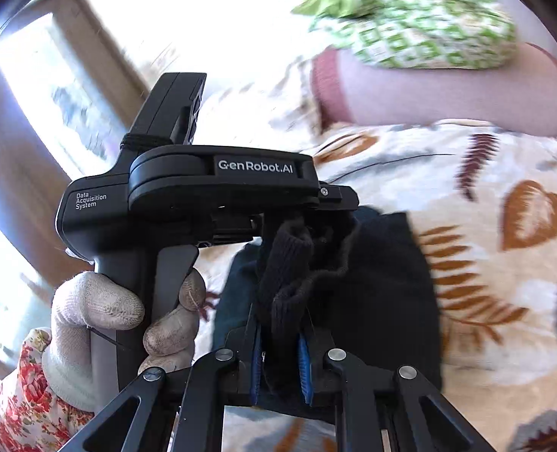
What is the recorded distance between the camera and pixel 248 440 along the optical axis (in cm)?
11.8

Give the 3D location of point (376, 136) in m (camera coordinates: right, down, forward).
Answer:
(0.196, -0.184, 0.415)

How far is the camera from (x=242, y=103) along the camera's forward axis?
0.521 meters

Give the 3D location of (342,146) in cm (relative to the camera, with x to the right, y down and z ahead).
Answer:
(12.3, -15.6, 42.2)

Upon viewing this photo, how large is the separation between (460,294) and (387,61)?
17.77 inches

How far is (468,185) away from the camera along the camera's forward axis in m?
0.220

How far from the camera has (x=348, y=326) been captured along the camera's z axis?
143 millimetres

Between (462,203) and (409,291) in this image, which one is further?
(462,203)

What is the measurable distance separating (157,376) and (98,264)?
6.1 cm

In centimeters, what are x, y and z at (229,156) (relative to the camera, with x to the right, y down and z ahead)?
(-1.8, -2.6, 8.1)

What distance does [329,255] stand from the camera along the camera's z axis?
0.423 ft

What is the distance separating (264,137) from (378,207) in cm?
32.1

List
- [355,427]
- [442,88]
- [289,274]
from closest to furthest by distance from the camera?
[355,427]
[289,274]
[442,88]

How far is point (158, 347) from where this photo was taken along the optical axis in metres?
0.082

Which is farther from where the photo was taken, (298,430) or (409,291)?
(409,291)

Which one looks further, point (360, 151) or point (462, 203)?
point (360, 151)

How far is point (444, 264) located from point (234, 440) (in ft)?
0.769

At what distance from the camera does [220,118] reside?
558 mm

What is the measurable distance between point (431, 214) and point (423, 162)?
12.2cm

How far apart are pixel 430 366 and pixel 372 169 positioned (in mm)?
284

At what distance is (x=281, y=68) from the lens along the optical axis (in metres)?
0.545

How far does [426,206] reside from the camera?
0.230 meters

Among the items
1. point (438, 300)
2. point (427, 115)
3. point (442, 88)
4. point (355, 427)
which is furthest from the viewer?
point (427, 115)
